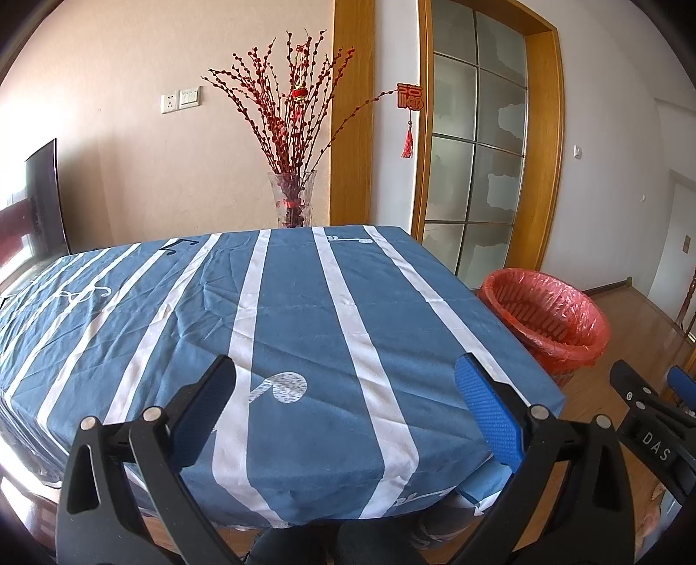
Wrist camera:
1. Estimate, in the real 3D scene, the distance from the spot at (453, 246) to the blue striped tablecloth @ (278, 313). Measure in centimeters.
around 148.8 cm
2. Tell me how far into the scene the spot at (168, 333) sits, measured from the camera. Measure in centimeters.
around 27.9 cm
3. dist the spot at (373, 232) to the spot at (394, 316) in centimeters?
around 34.1 cm
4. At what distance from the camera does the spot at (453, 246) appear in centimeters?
around 158.2 cm
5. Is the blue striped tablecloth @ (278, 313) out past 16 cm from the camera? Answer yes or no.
yes
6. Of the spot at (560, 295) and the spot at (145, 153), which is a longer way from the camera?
the spot at (145, 153)
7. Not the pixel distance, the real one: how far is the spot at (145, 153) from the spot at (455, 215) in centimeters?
around 164.0 cm
